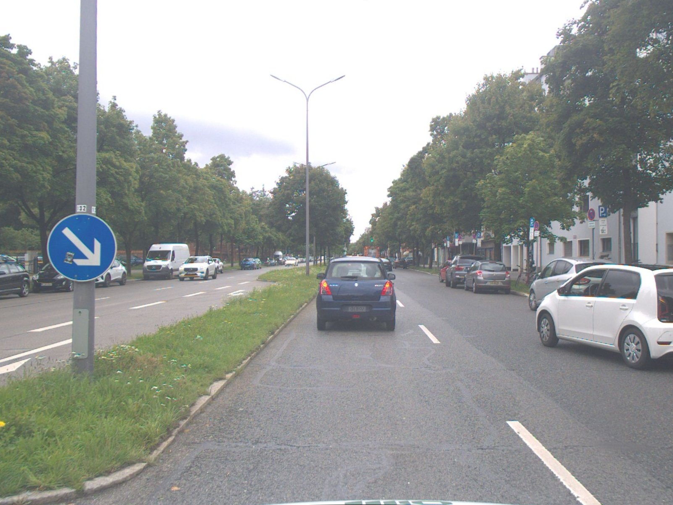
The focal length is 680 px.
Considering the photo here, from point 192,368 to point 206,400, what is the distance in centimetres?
126

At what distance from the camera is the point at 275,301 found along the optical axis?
18.6 metres

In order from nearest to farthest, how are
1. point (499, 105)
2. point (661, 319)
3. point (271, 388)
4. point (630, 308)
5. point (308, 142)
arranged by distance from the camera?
point (271, 388) → point (661, 319) → point (630, 308) → point (308, 142) → point (499, 105)

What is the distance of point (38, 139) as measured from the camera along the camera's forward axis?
3090 centimetres

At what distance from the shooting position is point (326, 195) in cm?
5618

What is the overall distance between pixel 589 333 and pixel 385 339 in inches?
149

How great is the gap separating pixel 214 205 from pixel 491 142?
39.7 m

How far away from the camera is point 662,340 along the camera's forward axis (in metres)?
9.10

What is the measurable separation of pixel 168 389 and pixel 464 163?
33.7 meters

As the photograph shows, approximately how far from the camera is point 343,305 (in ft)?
44.2

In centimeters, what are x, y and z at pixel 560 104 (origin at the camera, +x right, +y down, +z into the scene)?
(769, -485, 2298)

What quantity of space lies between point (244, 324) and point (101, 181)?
88.9ft

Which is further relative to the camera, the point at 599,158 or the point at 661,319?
the point at 599,158

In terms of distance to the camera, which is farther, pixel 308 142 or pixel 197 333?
pixel 308 142

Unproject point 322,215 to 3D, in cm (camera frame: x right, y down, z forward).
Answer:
(-118, -294, 5682)

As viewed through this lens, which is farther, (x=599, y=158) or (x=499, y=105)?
(x=499, y=105)

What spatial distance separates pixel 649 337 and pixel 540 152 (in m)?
29.1

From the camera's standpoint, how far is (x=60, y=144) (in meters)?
33.4

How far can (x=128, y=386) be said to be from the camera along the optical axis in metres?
6.20

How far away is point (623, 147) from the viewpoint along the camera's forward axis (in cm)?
1931

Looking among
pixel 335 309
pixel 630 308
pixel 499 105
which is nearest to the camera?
pixel 630 308

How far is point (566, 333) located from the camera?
37.3 ft

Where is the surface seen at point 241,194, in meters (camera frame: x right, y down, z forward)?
(-11.10, -6.43, 79.88)
